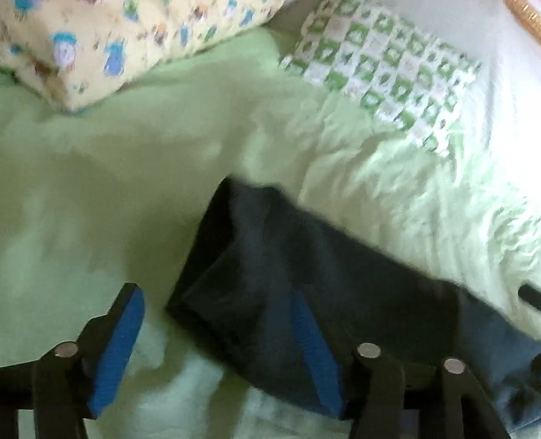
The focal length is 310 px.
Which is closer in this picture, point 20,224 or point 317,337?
point 317,337

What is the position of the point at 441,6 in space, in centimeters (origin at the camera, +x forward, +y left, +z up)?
(41.7, -34.6, 38.8)

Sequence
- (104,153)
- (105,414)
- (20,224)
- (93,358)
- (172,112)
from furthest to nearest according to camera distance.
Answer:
(172,112), (104,153), (20,224), (105,414), (93,358)

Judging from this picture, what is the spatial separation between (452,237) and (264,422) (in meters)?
0.35

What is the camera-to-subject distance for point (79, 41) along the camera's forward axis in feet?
0.65

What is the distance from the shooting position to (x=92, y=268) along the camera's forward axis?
16.3 centimetres

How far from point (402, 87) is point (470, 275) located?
0.32m

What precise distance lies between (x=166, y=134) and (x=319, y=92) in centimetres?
29.0

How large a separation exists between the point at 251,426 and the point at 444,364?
12.7 centimetres

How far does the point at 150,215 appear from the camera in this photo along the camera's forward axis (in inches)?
8.17

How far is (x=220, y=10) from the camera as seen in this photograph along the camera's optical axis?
14.73 inches

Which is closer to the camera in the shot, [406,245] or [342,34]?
[406,245]

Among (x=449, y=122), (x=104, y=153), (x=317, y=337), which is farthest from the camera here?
(x=449, y=122)

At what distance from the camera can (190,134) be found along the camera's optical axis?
0.28 m

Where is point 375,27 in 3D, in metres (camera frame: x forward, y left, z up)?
(0.444, -0.198, 0.326)

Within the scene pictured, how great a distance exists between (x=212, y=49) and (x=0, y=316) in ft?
1.45

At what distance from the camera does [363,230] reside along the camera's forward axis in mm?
303

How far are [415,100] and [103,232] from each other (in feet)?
1.67

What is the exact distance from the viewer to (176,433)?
132mm

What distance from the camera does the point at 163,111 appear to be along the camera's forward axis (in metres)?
0.29

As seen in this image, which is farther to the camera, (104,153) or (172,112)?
(172,112)

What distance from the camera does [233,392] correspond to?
16.0cm

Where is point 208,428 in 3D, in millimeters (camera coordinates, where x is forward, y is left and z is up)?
(141, 29, -116)
